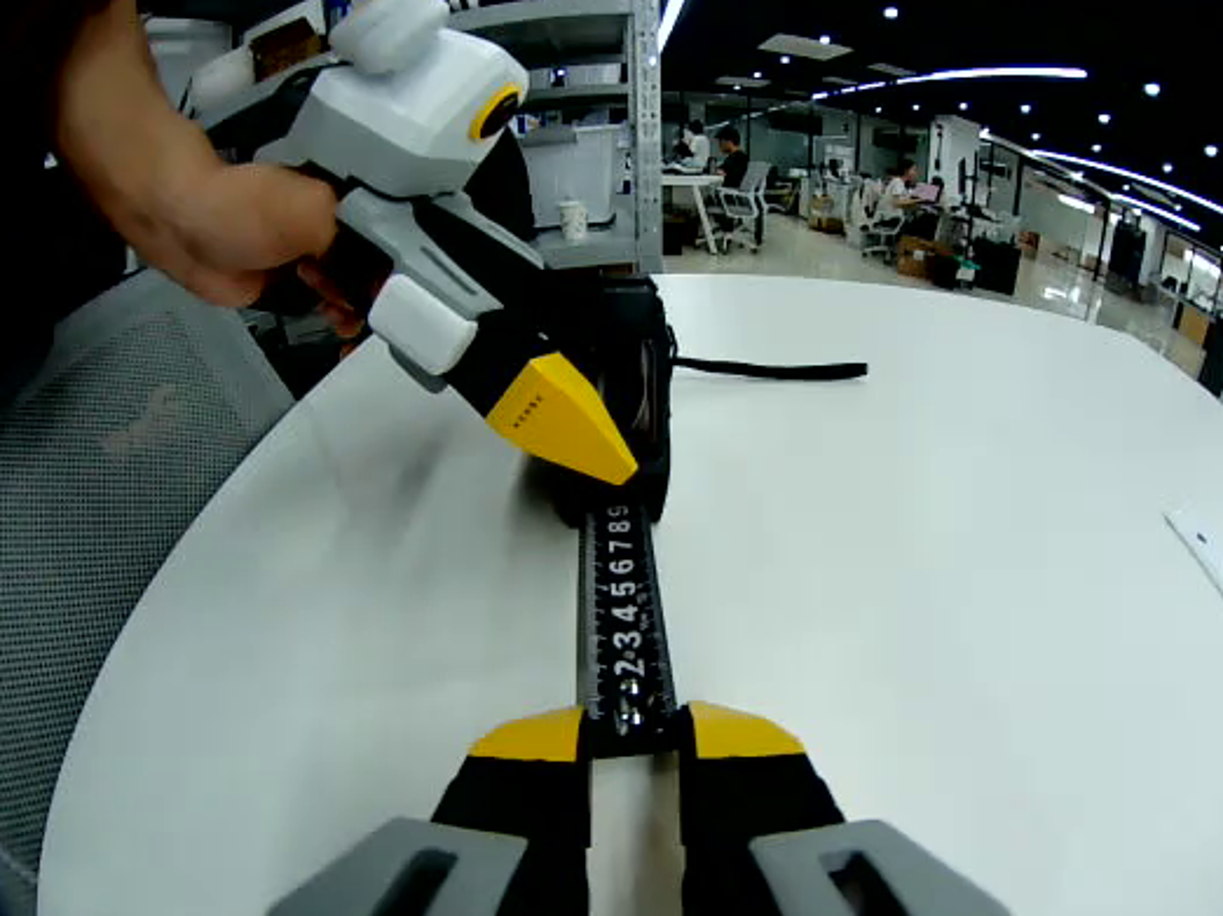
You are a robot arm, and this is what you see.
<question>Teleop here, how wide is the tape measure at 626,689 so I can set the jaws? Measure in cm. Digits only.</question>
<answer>2.4</answer>
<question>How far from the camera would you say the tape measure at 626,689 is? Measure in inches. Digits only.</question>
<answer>4.8</answer>
